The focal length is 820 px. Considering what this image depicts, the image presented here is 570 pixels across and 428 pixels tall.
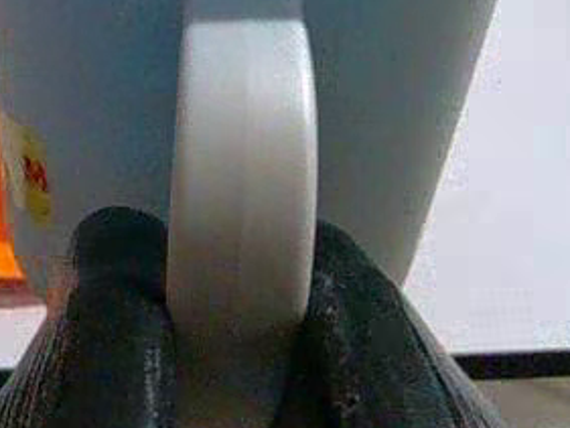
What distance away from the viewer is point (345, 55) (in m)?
0.090

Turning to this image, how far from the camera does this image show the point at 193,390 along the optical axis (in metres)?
0.078

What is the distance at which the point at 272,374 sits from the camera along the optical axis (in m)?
0.077

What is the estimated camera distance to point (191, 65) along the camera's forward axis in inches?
2.95

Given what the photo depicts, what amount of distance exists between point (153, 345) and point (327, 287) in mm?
18

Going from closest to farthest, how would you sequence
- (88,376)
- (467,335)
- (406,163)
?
(88,376)
(406,163)
(467,335)

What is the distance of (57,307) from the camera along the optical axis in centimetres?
7.5

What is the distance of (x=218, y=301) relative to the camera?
7.2 centimetres

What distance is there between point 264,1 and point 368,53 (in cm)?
1.6

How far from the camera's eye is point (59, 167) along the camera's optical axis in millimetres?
107

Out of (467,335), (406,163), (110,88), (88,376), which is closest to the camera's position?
(88,376)

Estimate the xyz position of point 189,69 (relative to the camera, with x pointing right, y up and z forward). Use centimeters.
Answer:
(-0.9, 1.3, 7.5)

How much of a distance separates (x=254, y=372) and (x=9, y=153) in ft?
0.197

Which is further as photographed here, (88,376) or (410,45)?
(410,45)

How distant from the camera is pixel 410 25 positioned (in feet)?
0.307

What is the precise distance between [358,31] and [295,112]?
21 mm

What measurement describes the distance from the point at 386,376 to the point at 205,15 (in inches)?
1.47

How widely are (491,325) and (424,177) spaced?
9.82 inches

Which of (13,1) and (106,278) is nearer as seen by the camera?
(106,278)

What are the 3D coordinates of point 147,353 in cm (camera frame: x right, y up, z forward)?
(-1.1, -1.1, 6.5)

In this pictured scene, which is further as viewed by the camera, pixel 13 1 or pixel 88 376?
pixel 13 1

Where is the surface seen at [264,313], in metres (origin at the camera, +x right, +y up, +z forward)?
(-0.002, -0.009, 0.073)

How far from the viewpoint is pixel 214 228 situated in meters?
0.070
